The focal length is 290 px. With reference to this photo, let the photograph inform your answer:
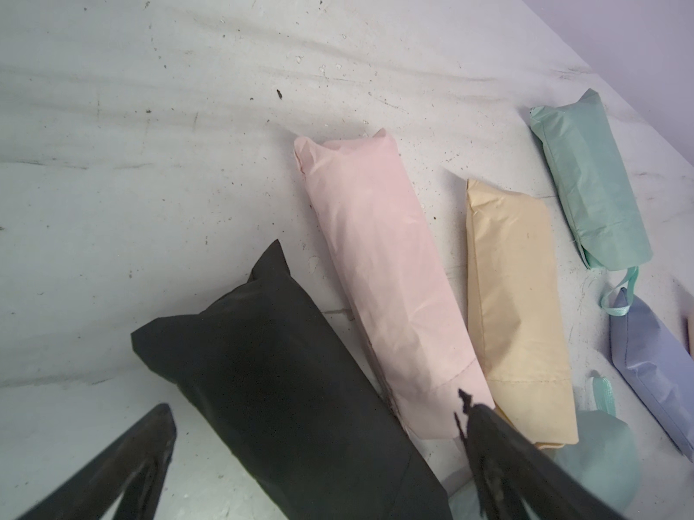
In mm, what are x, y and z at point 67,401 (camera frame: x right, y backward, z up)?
(-121, -118, -57)

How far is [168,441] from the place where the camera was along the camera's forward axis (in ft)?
0.293

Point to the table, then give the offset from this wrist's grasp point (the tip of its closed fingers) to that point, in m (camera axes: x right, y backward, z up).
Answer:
(51, 180), offset (-0.134, -0.033, 0.085)

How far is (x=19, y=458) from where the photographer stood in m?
0.108

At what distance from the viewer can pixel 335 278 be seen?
0.190 meters

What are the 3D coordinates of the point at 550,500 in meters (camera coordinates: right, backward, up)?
(0.043, -0.066, -0.048)

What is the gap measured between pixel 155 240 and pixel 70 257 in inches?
1.39

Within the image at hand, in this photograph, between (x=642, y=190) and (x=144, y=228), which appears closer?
(x=144, y=228)

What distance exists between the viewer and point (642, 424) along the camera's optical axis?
0.325 metres

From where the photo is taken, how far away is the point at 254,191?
0.576 ft

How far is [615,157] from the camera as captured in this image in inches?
12.34

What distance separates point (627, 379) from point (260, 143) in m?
0.404

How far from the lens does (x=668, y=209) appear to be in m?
0.477

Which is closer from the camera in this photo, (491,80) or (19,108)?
(19,108)

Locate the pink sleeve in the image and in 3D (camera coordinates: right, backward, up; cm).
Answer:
(384, 279), at (1.9, -16.0, -1.0)

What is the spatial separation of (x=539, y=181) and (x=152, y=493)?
385mm

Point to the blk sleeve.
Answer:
(275, 382)

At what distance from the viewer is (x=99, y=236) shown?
0.439 ft

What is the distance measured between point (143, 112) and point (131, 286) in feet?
0.300

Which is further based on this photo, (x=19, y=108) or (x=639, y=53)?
(x=639, y=53)
